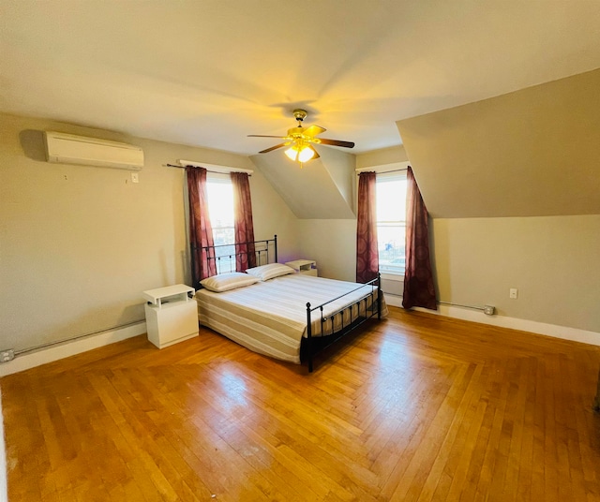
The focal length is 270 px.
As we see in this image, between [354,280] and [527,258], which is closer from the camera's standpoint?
[527,258]

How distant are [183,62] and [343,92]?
1.25 meters

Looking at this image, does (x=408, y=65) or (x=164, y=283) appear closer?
(x=408, y=65)

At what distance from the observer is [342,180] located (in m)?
4.57

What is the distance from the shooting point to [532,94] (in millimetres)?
2312

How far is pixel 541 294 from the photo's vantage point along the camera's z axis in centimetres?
333

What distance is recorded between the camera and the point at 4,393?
2.46m

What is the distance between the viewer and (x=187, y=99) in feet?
8.00

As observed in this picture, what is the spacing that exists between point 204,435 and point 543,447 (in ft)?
7.40

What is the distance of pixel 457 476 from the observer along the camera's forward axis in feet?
5.26

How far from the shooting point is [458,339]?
3283mm

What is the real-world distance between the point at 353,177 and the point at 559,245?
2878 mm

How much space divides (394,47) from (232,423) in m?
2.81

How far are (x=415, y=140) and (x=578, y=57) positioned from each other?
4.66 feet

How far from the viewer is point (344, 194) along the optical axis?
181 inches

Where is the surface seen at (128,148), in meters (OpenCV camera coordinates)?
(-2.03, -1.22, 3.26)

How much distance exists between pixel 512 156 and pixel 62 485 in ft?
14.7

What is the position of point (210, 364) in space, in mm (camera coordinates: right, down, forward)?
(-945, 1202, 2902)

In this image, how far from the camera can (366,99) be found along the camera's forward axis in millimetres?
2482

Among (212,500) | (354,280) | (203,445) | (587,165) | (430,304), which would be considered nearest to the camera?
(212,500)

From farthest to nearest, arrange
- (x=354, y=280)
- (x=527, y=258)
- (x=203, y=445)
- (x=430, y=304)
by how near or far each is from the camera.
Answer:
1. (x=354, y=280)
2. (x=430, y=304)
3. (x=527, y=258)
4. (x=203, y=445)

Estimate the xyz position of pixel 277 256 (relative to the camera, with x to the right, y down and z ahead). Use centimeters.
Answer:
(-45, 10, 535)

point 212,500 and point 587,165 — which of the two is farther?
point 587,165
